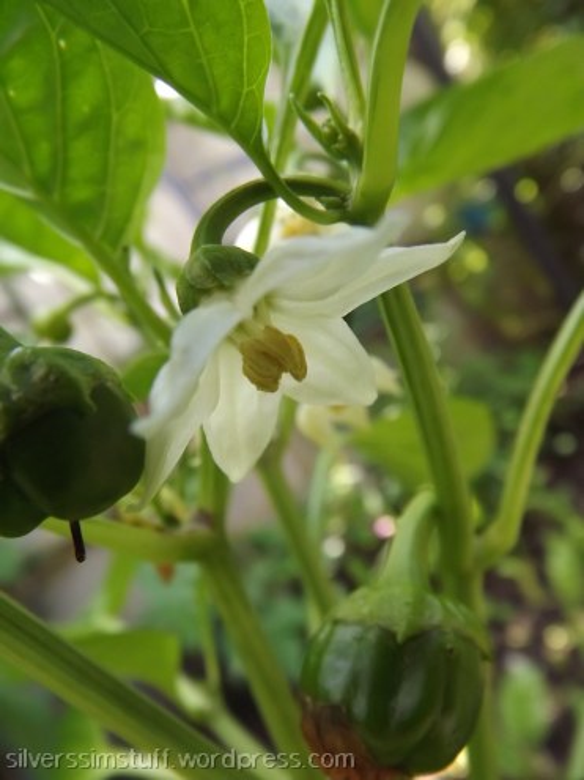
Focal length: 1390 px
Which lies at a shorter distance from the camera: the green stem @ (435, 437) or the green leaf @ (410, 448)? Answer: Looks like the green stem.
